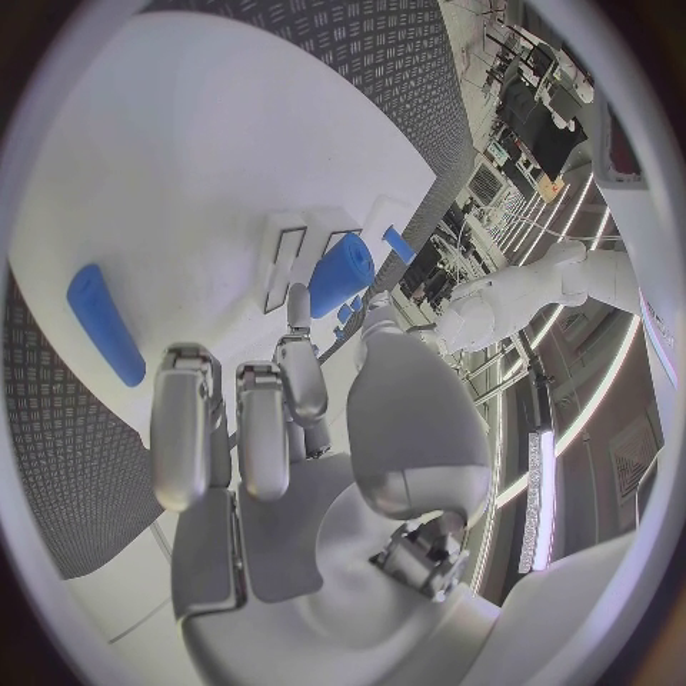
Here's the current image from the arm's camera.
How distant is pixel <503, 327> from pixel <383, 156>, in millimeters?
334 millimeters

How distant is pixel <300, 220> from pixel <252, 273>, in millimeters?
39 millimeters

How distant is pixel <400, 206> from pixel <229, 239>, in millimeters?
206 millimeters

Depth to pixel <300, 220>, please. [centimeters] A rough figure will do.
10 centimeters

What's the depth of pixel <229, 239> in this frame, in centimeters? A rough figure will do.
8 centimeters

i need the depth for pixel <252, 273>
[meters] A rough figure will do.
0.11 meters

